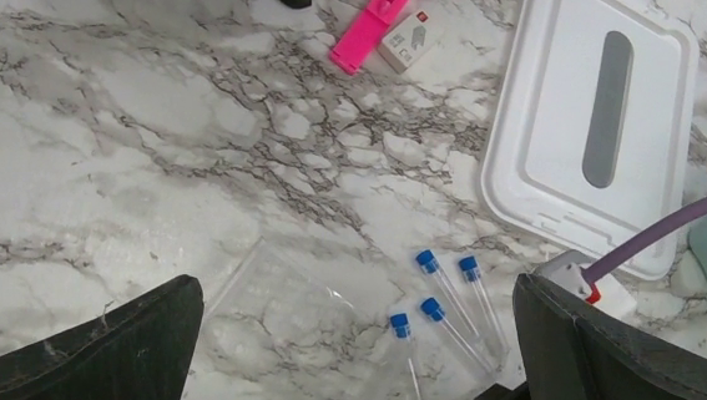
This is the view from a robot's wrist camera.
From the lens, the pink strip located at (389,0) is about 45.5 cm away.
From the lens, pixel (448,9) is about 48.8 cm away.
From the lens, pixel (262,10) is about 43.3 cm away.
From the lens, pixel (420,166) is about 44.4 cm away.
From the lens, pixel (5,1) is about 37.9 cm away.
From the lens, pixel (412,141) is about 44.7 cm away.
Of pixel (504,201) and pixel (212,347), the one with the larger depth is pixel (504,201).
